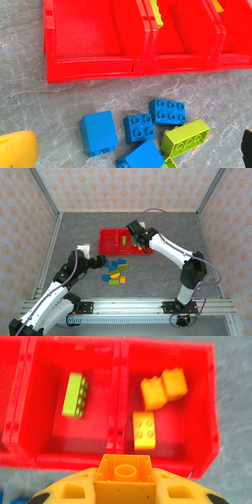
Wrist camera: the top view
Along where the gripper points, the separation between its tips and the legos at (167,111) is 0.16 meters.
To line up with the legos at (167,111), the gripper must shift right.
